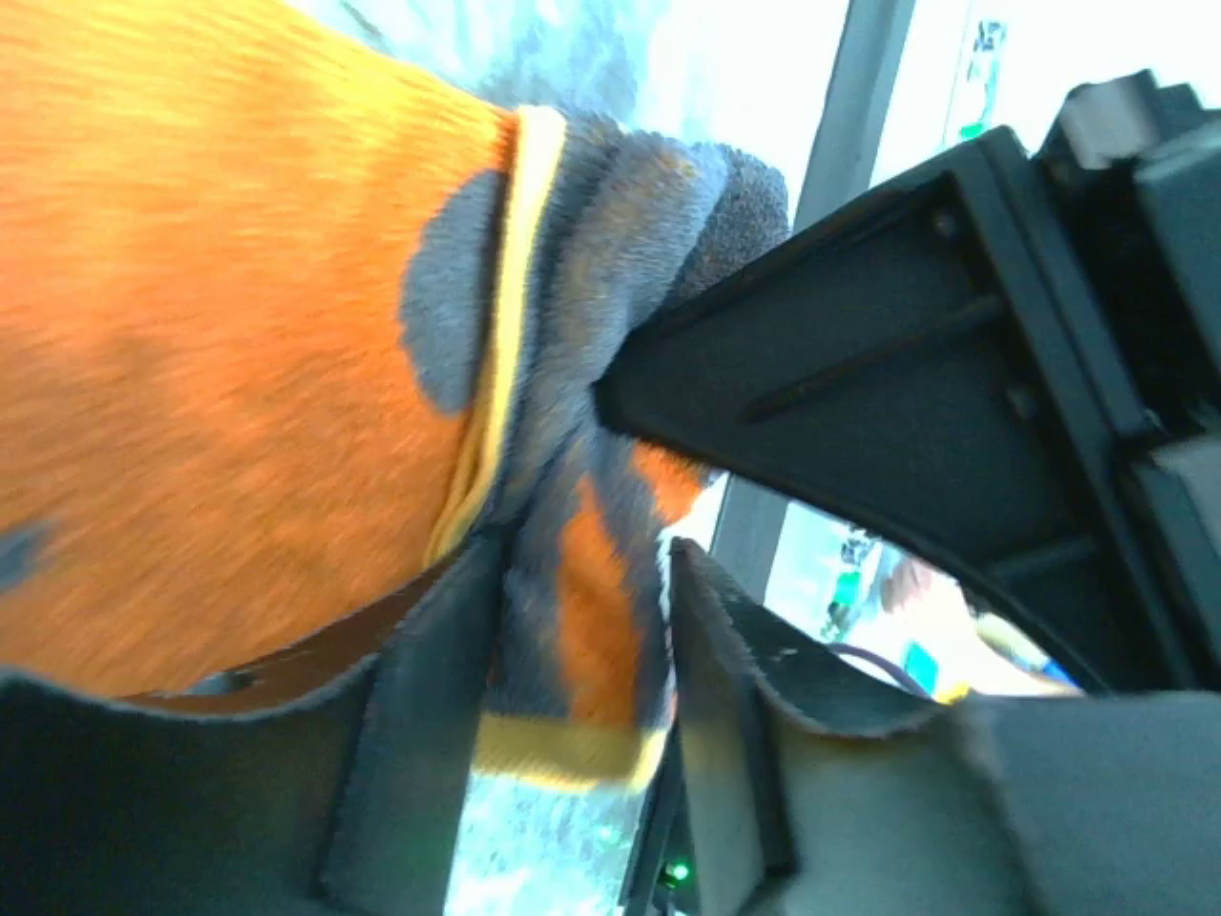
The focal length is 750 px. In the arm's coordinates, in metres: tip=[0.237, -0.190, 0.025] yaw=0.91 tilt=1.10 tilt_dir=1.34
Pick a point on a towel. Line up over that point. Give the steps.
Towel: pixel (319, 291)
Spot straight below the gripper: (578, 551)
Gap right in the picture ≈ -0.035 m
Gap up in the picture ≈ 0.058 m
Picture right, in the arm's axes = (cos(yaw), sin(yaw)) = (cos(0.91), sin(0.91)) = (0.614, 0.790)
Picture up, in the arm's axes = (-sin(yaw), cos(yaw)) = (-0.790, 0.614)
Move = gap right × picture right + gap up × picture up = -0.035 × (0.614, 0.790) + 0.058 × (-0.790, 0.614) = (-0.067, 0.008) m
Goal = tip + move = (0.237, -0.190) + (-0.067, 0.008) = (0.170, -0.182) m
Distance to move = √((-0.067)² + 0.008²) = 0.067 m
Lined up before the move (within 0.02 m)? 0.067 ≥ 0.02, so no
